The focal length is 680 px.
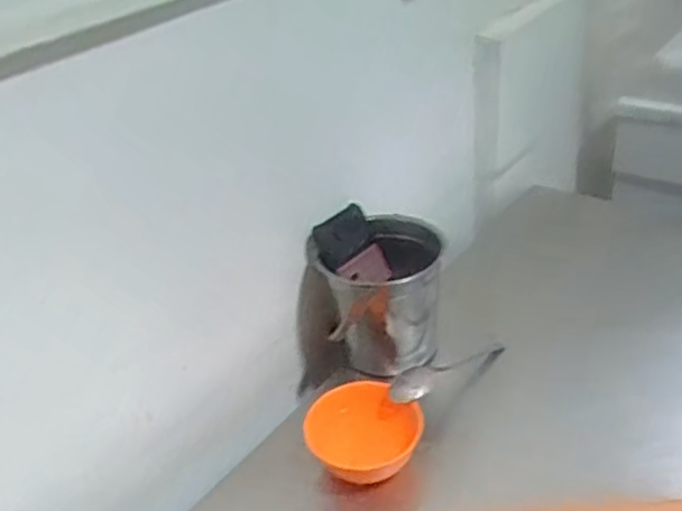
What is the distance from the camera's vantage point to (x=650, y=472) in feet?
2.04

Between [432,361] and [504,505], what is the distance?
0.17 meters

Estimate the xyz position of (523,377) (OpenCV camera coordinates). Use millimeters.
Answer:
(188, 126, 712)

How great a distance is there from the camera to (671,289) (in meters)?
0.80

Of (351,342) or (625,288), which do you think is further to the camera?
(625,288)

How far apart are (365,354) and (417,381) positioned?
0.301 ft

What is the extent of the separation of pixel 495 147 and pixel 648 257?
43.4cm

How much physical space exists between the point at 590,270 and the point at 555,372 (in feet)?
0.62

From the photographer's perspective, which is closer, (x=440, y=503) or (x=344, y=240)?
(x=440, y=503)

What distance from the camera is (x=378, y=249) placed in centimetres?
76.5

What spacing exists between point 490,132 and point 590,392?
59.7 cm

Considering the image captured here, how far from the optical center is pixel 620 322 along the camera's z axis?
765mm

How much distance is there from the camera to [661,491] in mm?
615

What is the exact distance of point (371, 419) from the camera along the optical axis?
0.66 metres

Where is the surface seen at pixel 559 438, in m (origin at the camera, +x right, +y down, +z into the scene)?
(0.208, 0.175, 0.657)

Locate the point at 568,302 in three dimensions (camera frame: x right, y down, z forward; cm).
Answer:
(26.3, 5.4, 79.9)

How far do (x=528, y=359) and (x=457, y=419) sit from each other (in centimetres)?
12.7

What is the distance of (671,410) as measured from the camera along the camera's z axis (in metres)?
0.67

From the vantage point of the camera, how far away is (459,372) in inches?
27.56

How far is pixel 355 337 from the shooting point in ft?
2.39

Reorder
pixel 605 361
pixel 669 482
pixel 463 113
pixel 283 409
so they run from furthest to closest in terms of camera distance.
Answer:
pixel 463 113
pixel 283 409
pixel 605 361
pixel 669 482

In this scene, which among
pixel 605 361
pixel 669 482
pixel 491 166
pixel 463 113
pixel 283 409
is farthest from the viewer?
pixel 491 166

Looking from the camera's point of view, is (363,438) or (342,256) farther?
(342,256)
